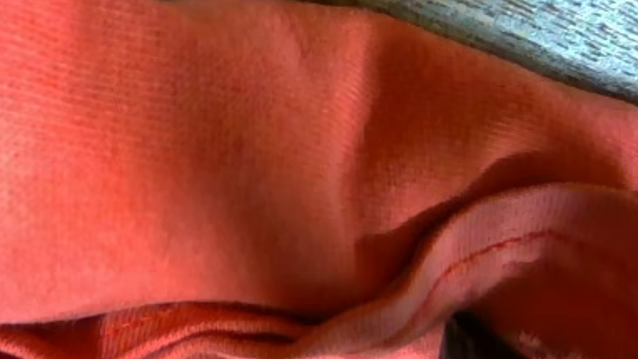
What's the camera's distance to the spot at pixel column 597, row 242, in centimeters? It's roughly 8.9 cm from the lens.
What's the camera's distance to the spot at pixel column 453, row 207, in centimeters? Close to 8.1 cm.
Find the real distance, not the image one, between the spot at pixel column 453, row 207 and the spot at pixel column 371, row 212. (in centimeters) I get 1.3 cm.
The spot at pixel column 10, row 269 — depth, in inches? It's 2.3 in away.
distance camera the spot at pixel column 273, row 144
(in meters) Roughly 0.069 m.
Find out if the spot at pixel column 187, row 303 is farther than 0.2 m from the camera No
